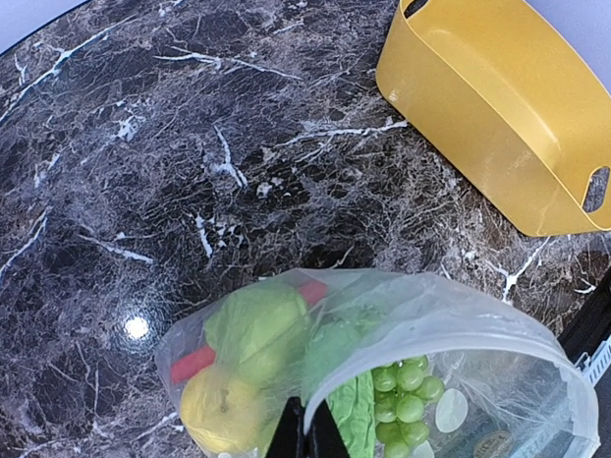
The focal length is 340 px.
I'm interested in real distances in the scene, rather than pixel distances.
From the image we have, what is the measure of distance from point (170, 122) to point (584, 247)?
1.813 ft

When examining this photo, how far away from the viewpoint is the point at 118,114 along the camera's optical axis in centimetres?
30.4

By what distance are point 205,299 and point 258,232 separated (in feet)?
0.253

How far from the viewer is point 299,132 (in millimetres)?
328

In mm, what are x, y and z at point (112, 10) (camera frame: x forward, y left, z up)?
(327, 252, 288)

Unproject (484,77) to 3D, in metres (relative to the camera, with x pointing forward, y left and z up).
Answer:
(0.377, -0.241, 0.203)

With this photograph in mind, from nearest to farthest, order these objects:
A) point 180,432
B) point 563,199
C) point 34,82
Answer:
point 563,199, point 180,432, point 34,82

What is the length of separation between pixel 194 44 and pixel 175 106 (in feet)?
0.283

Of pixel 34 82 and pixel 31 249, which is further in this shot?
pixel 34 82

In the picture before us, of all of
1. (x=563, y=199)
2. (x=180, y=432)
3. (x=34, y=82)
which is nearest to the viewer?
(x=563, y=199)

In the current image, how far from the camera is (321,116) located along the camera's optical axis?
0.335 metres

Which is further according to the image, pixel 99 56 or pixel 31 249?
pixel 99 56

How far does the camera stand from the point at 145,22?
329 millimetres

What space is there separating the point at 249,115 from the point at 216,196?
3.54 inches

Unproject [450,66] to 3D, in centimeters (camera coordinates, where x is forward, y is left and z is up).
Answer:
(23.0, -11.5, 12.9)

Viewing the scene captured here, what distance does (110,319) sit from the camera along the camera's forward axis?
26.8 centimetres

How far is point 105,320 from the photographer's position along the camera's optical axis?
0.267 meters

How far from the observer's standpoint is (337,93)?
343mm

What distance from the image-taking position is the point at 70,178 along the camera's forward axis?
11.21 inches

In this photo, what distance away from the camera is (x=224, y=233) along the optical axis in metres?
0.299

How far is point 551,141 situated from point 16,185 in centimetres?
68.0

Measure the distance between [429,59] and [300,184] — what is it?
0.164 meters

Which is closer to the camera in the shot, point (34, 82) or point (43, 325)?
point (43, 325)
